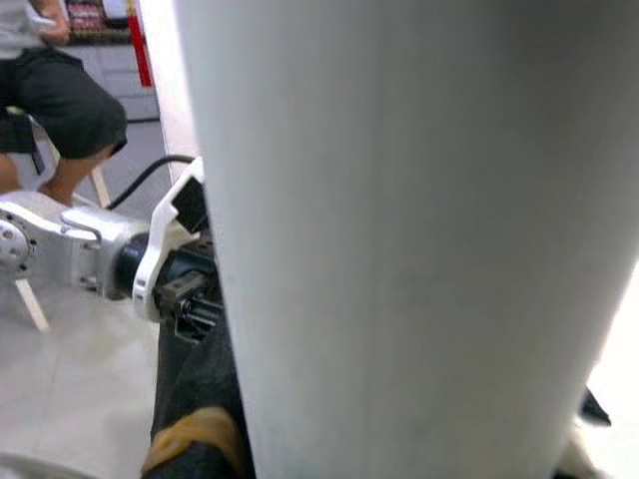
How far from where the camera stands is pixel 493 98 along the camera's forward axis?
0.040 meters

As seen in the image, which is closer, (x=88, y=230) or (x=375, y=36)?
(x=375, y=36)

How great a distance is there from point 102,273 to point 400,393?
232 mm

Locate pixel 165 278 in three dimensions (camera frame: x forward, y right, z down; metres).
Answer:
(0.235, -0.090, 0.025)

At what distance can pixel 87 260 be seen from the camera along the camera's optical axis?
239 millimetres

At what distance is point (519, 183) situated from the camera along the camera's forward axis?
0.042 m

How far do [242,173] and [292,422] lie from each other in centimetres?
3.9

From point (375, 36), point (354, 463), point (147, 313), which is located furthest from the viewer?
point (147, 313)

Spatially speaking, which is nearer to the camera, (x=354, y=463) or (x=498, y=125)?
(x=498, y=125)

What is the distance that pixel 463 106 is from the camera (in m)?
0.040

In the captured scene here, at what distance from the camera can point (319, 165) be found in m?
0.044

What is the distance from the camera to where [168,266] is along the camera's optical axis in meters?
0.237

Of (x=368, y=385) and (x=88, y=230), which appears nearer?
(x=368, y=385)

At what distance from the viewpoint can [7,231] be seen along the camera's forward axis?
0.805 feet

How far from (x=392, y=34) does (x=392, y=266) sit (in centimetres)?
2.4

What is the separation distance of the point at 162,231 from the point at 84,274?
0.193 ft

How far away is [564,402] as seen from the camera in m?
0.060

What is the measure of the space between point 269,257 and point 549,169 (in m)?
0.034

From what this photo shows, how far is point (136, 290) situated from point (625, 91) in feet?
0.773

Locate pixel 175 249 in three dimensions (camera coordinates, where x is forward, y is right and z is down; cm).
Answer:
(24.0, -8.6, 0.9)

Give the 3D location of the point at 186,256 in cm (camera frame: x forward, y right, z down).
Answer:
(24.0, -8.0, 1.3)

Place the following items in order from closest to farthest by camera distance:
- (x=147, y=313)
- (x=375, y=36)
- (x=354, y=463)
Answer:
(x=375, y=36)
(x=354, y=463)
(x=147, y=313)

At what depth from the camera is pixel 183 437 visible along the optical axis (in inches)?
2.63
